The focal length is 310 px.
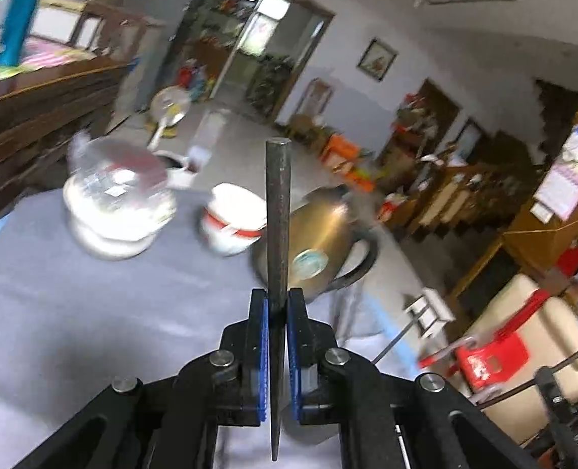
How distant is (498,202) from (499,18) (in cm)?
224.0

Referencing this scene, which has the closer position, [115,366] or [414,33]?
[115,366]

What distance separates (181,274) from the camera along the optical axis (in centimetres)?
49.3

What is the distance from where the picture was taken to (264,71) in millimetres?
4313

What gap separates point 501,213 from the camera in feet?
10.757

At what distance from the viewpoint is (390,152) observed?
16.126ft

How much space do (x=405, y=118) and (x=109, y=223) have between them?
5219 mm

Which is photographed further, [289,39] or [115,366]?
[289,39]

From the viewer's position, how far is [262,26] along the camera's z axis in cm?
386.3

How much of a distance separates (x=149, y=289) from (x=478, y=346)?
1901mm

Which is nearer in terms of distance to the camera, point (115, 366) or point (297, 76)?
point (115, 366)

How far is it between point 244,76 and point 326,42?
1373 mm

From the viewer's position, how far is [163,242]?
52.8cm

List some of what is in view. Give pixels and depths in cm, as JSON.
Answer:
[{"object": "round table", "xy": [35, 326], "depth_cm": 27.1}, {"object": "covered white bowl", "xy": [118, 207], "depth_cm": 37.1}]

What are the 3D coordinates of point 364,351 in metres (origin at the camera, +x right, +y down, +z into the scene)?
(0.150, 0.231, 0.567)

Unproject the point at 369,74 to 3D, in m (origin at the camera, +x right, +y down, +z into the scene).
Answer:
(1.278, -2.445, 4.226)

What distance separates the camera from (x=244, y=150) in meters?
3.211

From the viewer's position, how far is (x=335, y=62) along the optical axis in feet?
13.391
